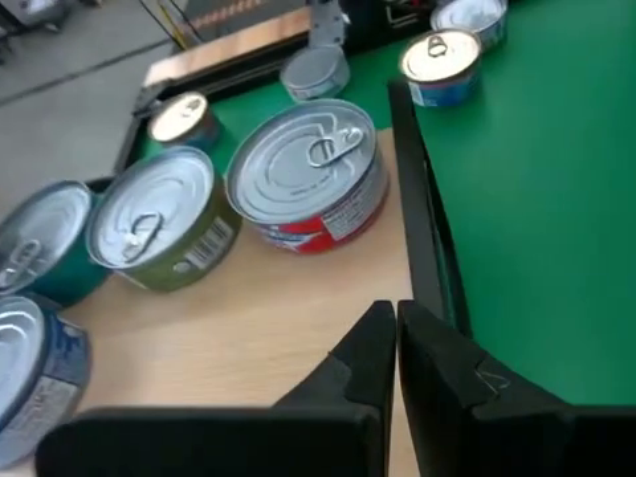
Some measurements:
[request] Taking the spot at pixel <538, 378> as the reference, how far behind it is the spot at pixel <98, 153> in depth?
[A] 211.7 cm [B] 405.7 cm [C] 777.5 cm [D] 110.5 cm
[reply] [A] 211.7 cm
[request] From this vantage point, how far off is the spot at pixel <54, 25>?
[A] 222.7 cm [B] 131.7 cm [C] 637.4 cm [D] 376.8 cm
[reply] [D] 376.8 cm
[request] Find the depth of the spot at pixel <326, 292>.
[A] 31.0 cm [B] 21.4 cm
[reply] [B] 21.4 cm
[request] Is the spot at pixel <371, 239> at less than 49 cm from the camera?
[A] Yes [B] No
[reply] [A] Yes
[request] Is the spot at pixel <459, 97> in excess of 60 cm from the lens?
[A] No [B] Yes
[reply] [A] No
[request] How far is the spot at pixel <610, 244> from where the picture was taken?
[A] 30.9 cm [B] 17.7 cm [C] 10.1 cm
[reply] [A] 30.9 cm
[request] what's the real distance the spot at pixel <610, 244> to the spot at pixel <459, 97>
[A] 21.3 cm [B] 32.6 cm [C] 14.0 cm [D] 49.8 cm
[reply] [A] 21.3 cm
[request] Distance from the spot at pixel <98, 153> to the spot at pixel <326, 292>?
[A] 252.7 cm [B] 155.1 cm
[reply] [A] 252.7 cm
